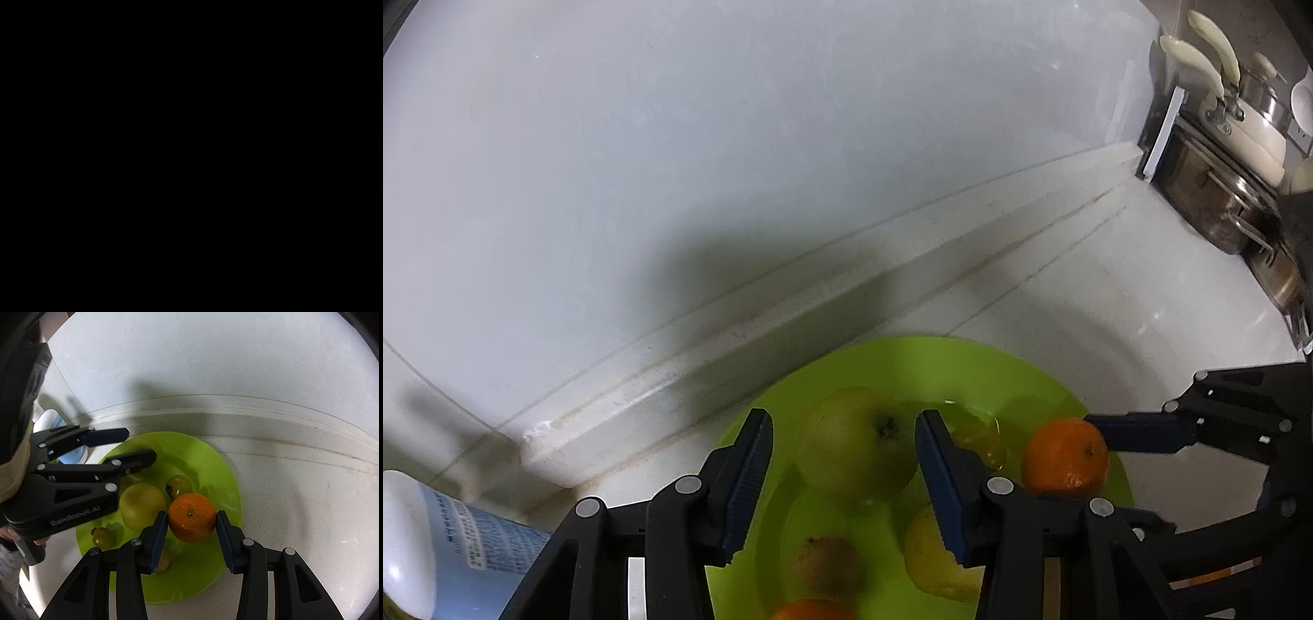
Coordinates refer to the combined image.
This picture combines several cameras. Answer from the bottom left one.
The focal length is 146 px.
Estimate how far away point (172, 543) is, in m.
0.142
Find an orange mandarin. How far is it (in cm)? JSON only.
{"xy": [191, 518], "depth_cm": 10.3}
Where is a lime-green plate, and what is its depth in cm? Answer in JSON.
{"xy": [228, 478], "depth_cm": 15.2}
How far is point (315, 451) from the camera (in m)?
0.171
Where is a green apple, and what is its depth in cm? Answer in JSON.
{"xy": [141, 506], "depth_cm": 12.5}
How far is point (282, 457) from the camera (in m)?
0.177
